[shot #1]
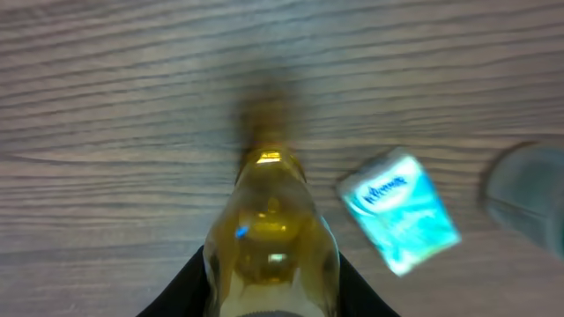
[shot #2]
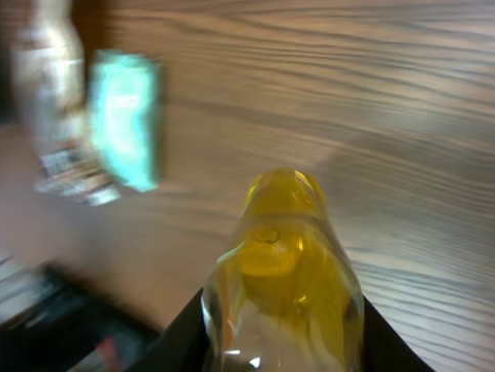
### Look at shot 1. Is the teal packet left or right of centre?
right

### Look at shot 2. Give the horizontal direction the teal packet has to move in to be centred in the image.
right

